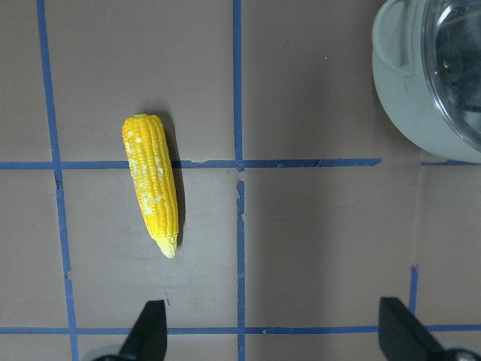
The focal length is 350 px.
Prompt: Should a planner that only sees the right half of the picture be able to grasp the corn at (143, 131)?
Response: no

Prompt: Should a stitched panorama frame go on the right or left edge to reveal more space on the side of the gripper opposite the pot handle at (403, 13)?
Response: left

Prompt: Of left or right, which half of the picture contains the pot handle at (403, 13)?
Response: right

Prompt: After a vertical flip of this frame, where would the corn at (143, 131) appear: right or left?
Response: left

